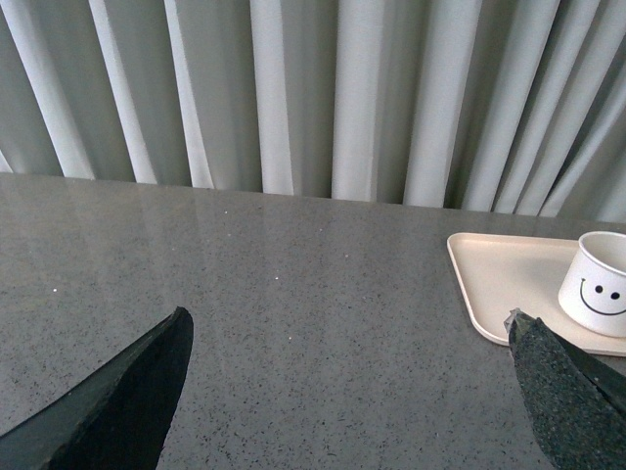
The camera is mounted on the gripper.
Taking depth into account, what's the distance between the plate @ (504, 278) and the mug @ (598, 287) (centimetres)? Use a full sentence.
A straight line from the plate @ (504, 278) to the mug @ (598, 287) would be 12 centimetres long.

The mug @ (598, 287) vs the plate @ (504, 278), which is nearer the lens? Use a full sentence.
Checking the mug @ (598, 287) against the plate @ (504, 278), the one with less depth is the mug.

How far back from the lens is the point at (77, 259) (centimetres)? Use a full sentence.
The point at (77, 259) has a depth from the camera of 53 centimetres.

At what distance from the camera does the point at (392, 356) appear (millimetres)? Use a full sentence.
The distance from the camera to the point at (392, 356) is 395 millimetres.

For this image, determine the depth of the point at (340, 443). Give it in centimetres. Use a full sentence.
The distance from the camera to the point at (340, 443) is 32 centimetres.

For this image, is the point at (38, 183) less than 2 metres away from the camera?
Yes

